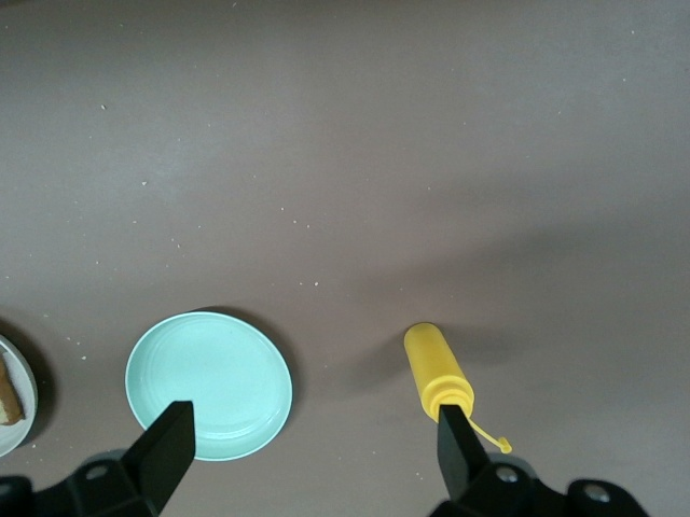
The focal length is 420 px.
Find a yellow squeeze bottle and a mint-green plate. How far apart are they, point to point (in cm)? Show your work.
Yellow squeeze bottle: pixel (439, 377), depth: about 38.1 cm
Mint-green plate: pixel (209, 360), depth: about 51.0 cm
Difference in the image plane: about 25.3 cm
Depth difference = 51.0 - 38.1 = 12.9 cm
Total distance = sqrt(difference in the image plane^2 + depth difference^2) = sqrt(25.3^2 + 12.9^2) = 28.4 cm
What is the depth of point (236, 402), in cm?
52.3
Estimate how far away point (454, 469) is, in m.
0.125
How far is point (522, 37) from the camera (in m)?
0.429
